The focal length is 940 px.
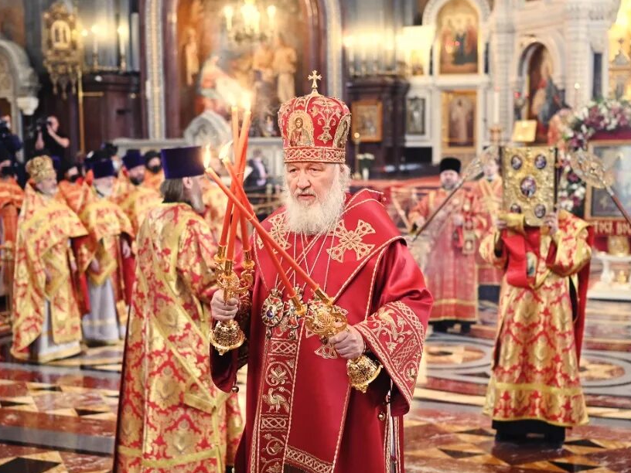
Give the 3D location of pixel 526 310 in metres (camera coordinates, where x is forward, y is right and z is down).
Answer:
(5.87, 1.33, 0.46)

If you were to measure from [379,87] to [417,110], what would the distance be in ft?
4.02

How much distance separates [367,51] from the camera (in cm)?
1973

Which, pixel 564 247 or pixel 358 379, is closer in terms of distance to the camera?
pixel 358 379

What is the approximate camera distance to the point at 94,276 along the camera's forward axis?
30.2ft

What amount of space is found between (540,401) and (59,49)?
15670 millimetres

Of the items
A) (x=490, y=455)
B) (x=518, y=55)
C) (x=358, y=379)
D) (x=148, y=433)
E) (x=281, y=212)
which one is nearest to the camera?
(x=358, y=379)

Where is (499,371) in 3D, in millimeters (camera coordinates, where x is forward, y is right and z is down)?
(5914, 1164, 856)

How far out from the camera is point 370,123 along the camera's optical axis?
19.9 metres

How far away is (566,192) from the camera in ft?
35.6

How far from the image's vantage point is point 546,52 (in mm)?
18948

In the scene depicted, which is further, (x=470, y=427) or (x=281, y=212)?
(x=470, y=427)

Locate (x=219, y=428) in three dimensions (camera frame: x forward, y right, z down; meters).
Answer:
(4.83, -0.49, 0.98)

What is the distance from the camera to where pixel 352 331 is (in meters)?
2.74

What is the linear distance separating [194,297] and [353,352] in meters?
2.19

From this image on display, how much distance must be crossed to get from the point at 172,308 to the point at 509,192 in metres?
2.34

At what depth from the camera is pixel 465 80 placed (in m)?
20.3

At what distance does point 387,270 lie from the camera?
3.17 metres

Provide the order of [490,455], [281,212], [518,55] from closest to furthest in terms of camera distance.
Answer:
[281,212] < [490,455] < [518,55]

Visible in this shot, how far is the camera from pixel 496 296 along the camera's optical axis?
37.9 ft

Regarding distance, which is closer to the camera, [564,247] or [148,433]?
[148,433]

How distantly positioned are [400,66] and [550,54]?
10.3 ft

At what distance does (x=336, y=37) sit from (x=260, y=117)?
2377 millimetres
